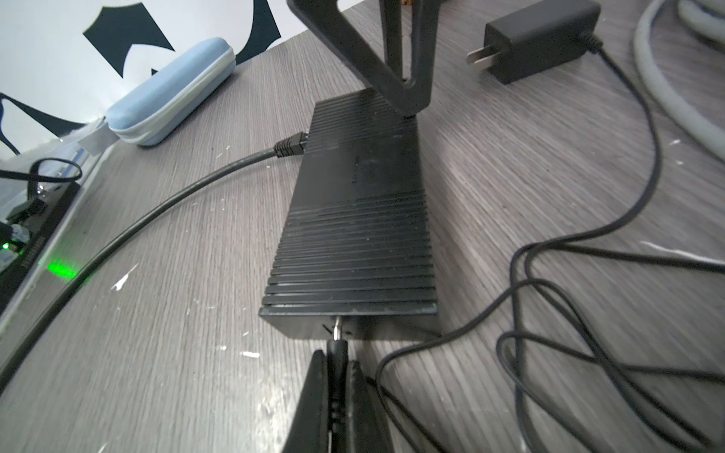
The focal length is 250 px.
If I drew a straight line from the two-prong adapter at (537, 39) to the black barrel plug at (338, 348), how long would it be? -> About 195 mm.
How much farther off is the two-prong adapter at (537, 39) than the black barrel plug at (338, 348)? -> About 59 mm.
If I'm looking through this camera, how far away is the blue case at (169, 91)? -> About 293 mm.
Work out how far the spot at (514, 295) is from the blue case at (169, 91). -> About 376 mm.
